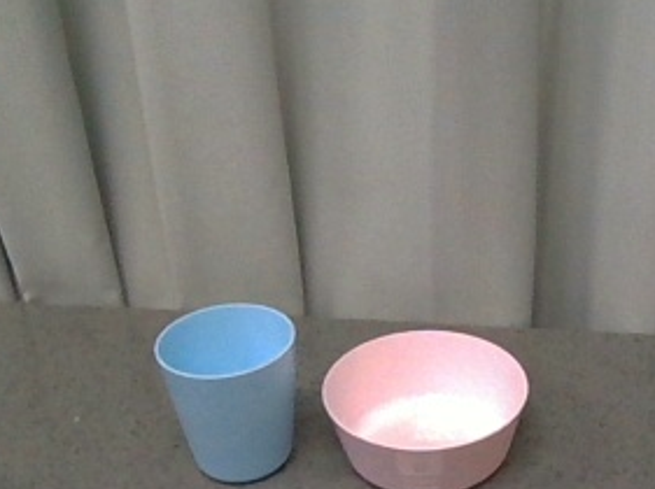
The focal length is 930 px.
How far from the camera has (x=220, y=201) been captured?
67.5cm

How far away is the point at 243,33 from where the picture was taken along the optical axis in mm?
615

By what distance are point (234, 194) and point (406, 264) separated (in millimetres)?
131

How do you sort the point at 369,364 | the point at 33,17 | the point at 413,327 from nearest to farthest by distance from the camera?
the point at 369,364
the point at 33,17
the point at 413,327

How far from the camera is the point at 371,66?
2.011 feet

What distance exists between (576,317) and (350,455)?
0.245 metres

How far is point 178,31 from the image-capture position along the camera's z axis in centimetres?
61.4

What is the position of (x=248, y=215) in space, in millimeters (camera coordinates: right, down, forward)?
(-54, -20, 677)

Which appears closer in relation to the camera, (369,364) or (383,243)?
(369,364)

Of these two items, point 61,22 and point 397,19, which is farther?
point 61,22

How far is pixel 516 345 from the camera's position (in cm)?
65.2

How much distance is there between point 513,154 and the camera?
0.629 m

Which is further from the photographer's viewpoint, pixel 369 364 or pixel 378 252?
pixel 378 252

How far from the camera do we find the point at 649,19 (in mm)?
564

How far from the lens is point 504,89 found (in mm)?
607

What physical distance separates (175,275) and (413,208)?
0.635ft

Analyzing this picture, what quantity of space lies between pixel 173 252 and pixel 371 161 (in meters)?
0.166

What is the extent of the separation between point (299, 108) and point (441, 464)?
0.276 m

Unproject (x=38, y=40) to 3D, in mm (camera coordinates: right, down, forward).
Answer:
(-185, -132, 648)

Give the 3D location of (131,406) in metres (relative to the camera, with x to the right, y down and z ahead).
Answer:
(-0.126, 0.107, 0.622)

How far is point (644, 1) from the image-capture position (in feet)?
1.839

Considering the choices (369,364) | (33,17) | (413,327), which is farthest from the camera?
(413,327)

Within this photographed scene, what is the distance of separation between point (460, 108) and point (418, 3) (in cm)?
7.1
